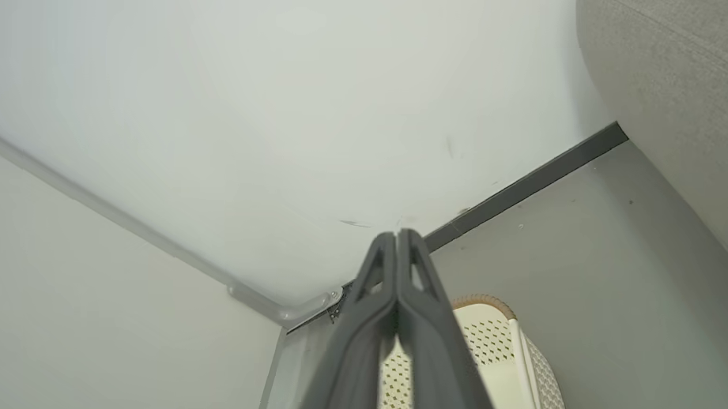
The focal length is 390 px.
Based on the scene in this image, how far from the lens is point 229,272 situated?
2.910ft

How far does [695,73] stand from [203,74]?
604 millimetres

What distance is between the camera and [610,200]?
58.1cm

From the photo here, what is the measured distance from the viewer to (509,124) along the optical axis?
620 millimetres

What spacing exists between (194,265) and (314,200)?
30.5cm

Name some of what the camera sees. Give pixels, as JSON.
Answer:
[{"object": "basket", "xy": [503, 388]}]

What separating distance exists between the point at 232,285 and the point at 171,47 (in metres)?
0.494

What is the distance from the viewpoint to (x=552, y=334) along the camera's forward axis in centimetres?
52.1

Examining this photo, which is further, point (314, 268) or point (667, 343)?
point (314, 268)

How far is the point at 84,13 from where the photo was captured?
55.9 cm

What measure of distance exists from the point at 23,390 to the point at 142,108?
18.24 inches

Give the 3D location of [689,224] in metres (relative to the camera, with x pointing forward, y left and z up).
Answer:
(0.471, -0.418, -0.025)

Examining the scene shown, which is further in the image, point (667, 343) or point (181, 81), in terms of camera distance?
point (181, 81)

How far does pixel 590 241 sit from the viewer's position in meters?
0.566

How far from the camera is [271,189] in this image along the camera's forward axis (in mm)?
750

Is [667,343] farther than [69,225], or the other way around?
[69,225]

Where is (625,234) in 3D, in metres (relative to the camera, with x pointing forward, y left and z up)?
(0.530, -0.372, -0.041)

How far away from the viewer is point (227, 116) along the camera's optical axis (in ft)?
2.155
